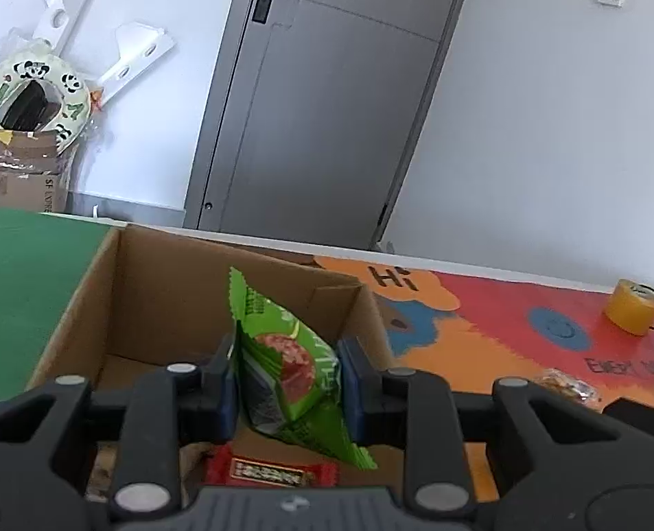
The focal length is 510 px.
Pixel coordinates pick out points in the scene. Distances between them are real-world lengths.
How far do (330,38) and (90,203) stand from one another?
110.0 centimetres

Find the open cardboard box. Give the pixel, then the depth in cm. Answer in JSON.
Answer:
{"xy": [79, 311], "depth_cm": 20.5}

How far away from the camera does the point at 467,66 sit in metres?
1.73

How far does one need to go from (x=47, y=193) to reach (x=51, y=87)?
350mm

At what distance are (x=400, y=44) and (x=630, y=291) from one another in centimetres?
150.1

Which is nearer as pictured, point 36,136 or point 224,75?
point 36,136

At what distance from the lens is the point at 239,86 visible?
1751 millimetres

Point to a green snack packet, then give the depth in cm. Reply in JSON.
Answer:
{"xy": [292, 373], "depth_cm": 12.8}

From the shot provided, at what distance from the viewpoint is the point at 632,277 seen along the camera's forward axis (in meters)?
1.03

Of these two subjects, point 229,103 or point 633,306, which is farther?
point 229,103

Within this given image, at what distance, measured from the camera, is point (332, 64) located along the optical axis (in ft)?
5.92

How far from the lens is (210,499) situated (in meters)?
0.06

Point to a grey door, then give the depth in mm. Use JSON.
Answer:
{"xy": [340, 30], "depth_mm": 1742}

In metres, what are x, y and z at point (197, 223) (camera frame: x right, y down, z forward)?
(-0.513, -0.166, 1.986)

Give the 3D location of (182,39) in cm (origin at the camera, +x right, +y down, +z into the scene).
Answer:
(-49.5, -78.1, 159.7)

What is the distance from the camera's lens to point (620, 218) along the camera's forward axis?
1.08m

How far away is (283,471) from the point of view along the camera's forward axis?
257 mm

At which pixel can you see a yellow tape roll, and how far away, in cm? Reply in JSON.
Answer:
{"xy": [635, 315], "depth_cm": 61.4}

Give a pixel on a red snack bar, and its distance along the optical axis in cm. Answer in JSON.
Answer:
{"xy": [271, 473], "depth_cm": 25.5}

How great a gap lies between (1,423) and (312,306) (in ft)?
0.77

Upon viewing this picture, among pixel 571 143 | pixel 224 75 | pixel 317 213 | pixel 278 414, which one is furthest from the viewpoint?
pixel 317 213

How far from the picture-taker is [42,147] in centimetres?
134.9
